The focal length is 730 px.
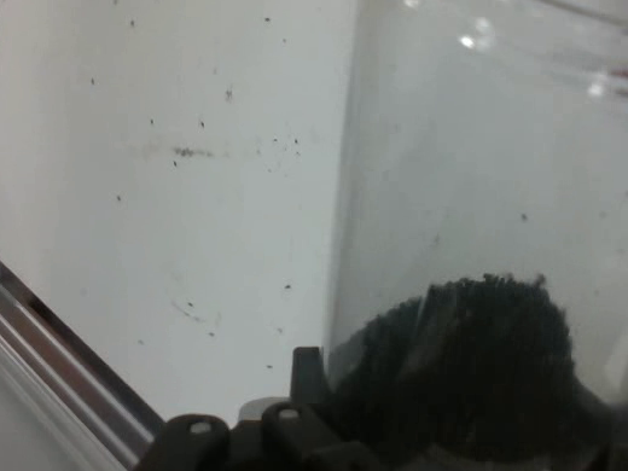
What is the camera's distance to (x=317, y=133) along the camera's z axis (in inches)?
16.21

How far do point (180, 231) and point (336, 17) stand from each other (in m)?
0.198

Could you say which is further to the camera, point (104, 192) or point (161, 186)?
point (104, 192)

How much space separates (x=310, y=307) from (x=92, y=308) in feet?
0.837

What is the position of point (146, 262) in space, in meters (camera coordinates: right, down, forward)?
(-0.126, 0.021, 0.548)

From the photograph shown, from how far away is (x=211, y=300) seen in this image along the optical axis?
0.502m

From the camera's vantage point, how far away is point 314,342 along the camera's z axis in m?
0.440

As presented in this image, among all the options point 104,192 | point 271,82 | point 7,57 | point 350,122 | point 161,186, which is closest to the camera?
point 350,122

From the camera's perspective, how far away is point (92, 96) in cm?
55.9

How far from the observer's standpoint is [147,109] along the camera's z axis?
0.515 metres

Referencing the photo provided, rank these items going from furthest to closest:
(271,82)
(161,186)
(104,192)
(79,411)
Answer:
(79,411) > (104,192) > (161,186) > (271,82)

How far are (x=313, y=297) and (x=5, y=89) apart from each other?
38.5cm

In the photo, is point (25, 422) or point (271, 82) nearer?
point (271, 82)

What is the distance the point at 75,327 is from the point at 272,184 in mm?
293

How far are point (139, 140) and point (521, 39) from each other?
0.311 m

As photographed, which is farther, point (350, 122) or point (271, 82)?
point (271, 82)

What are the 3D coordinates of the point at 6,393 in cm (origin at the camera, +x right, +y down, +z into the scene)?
(-34.4, 17.7, 81.7)

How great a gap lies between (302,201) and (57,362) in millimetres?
505

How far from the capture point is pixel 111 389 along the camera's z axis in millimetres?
786

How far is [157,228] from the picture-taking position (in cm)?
53.1

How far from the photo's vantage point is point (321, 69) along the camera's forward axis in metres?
0.402

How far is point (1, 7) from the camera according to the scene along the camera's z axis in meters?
0.629

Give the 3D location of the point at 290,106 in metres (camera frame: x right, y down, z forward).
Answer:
(-0.014, -0.074, 0.422)
